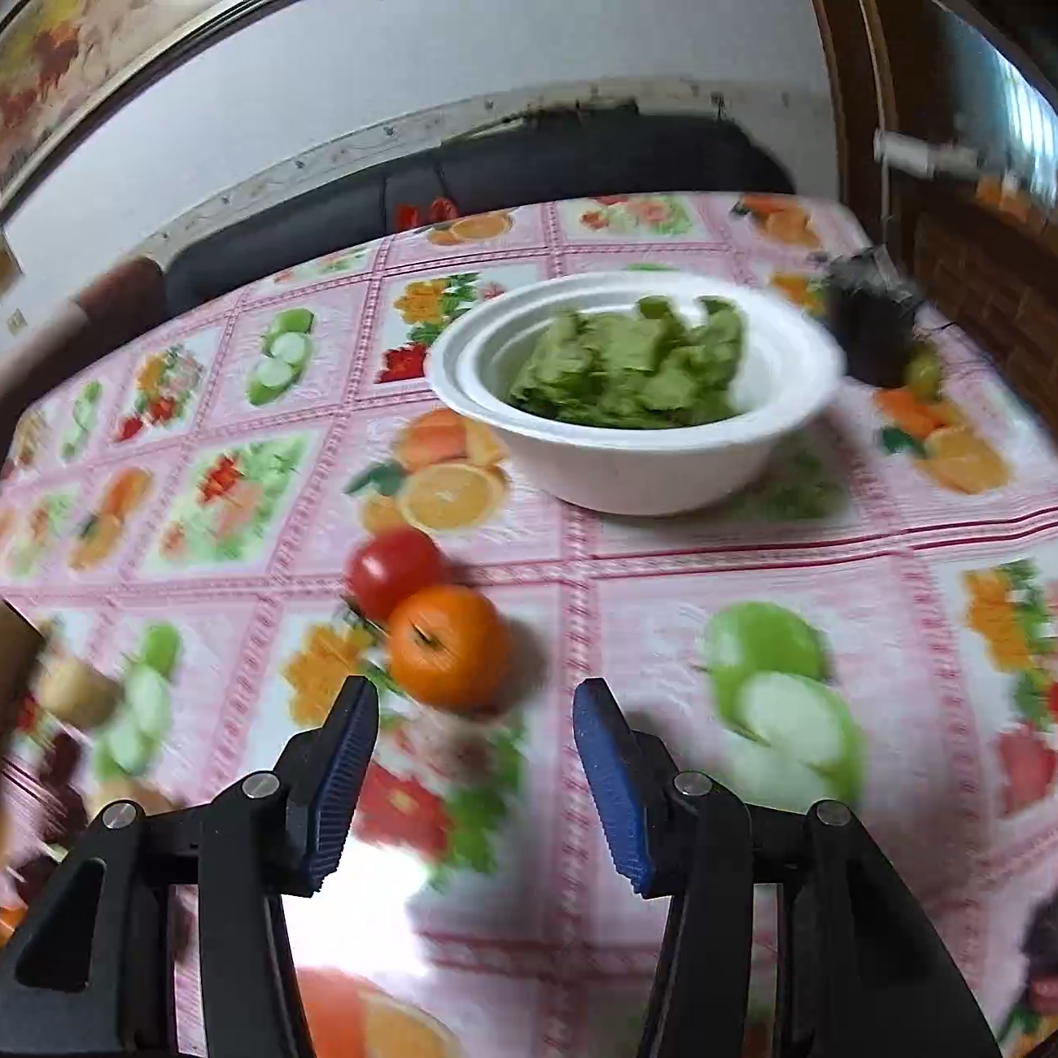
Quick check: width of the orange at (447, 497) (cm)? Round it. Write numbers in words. Five centimetres
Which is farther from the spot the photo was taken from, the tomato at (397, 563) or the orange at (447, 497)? The orange
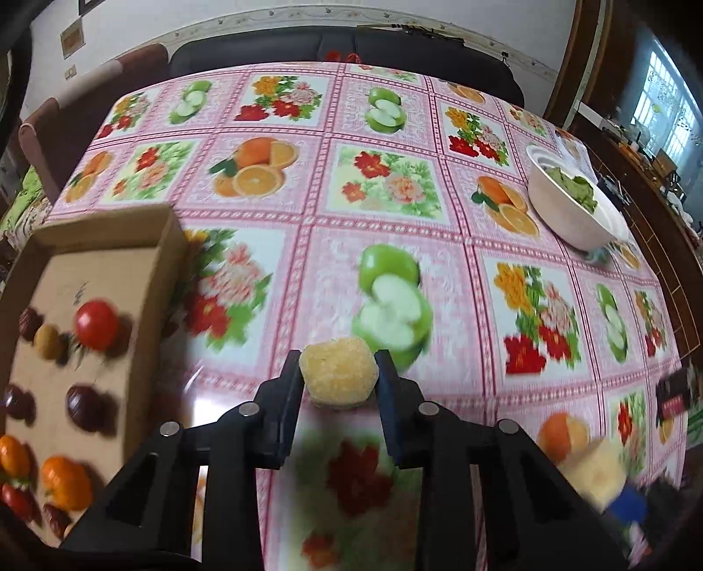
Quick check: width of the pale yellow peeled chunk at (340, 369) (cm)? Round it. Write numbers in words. Three centimetres
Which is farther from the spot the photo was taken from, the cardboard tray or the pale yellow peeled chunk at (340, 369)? The cardboard tray
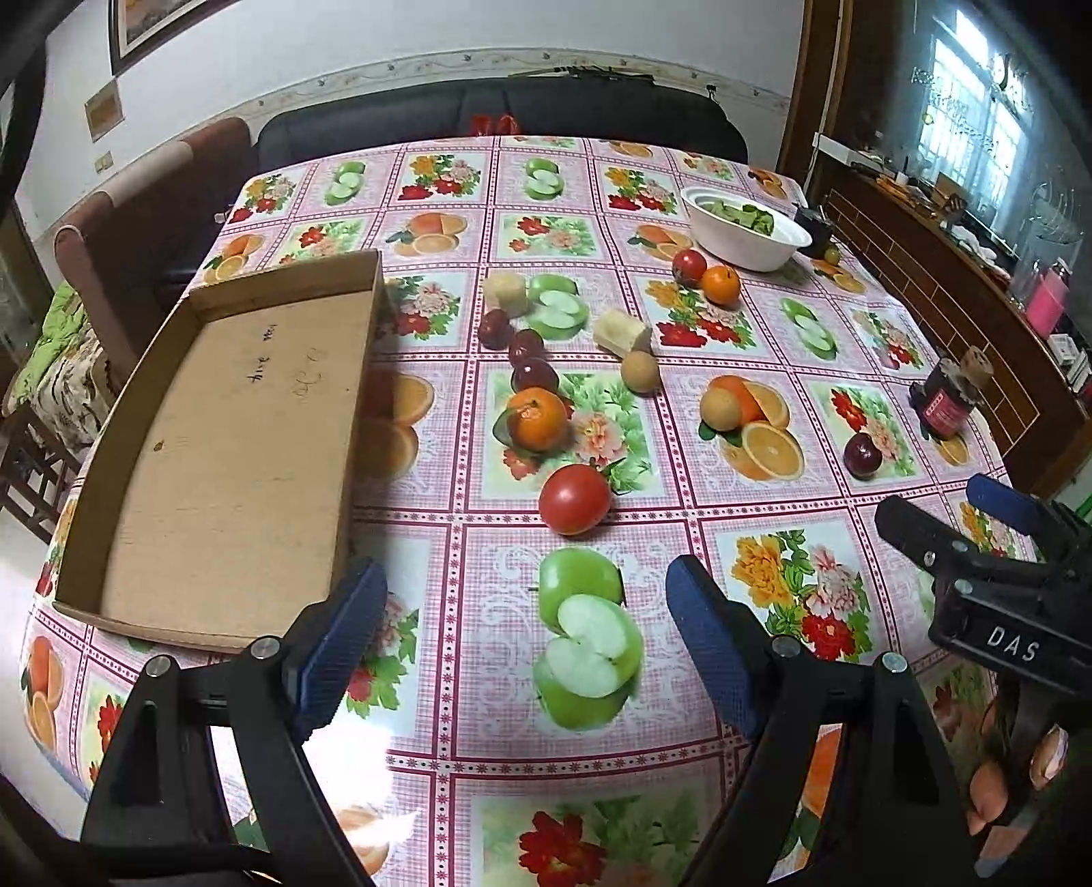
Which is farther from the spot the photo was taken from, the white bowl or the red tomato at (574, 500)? The white bowl
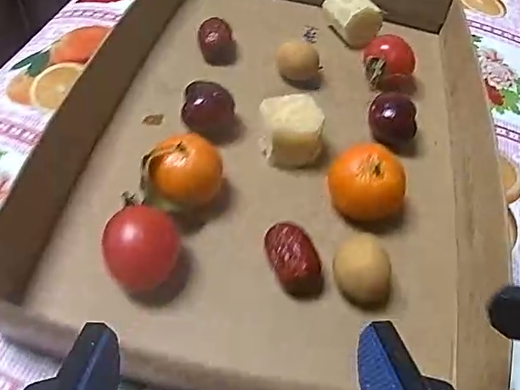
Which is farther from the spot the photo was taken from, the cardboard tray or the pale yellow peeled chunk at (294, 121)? The pale yellow peeled chunk
